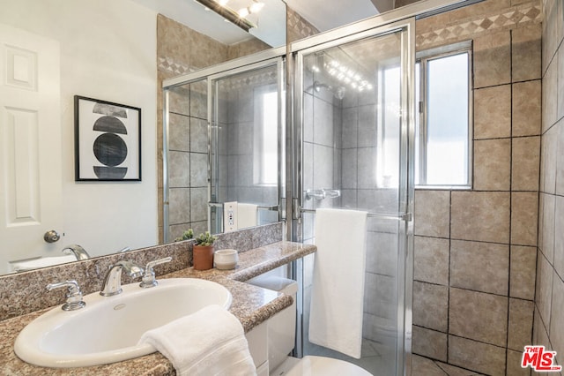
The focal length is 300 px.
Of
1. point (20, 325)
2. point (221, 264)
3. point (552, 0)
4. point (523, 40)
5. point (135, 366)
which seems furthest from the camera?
point (523, 40)

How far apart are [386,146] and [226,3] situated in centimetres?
105

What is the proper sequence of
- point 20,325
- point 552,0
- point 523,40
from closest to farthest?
1. point 20,325
2. point 552,0
3. point 523,40

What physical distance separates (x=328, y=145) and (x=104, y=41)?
117 cm

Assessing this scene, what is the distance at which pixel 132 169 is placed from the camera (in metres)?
1.10

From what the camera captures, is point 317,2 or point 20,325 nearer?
point 20,325

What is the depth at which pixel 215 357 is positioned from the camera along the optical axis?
2.01 ft

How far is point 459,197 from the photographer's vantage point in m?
2.01

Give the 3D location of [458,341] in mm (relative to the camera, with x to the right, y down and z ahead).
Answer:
(1204, 1042, 2021)

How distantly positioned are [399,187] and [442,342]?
137cm

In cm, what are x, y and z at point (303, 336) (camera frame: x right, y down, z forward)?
(13, 89, 178)

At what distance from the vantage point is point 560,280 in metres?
1.17

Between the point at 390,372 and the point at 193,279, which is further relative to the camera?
the point at 390,372

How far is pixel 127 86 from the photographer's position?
3.49 ft

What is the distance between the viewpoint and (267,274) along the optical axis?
162cm

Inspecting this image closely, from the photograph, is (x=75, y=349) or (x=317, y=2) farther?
(x=317, y=2)

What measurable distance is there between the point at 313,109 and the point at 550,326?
1.55m

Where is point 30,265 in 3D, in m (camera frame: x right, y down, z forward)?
(-0.71, 0.22, 0.83)

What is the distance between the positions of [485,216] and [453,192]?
0.78ft

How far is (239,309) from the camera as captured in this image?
81 centimetres

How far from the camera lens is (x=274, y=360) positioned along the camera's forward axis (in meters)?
1.32

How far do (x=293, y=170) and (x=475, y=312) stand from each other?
1.54 m

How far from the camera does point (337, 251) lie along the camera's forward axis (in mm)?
1569
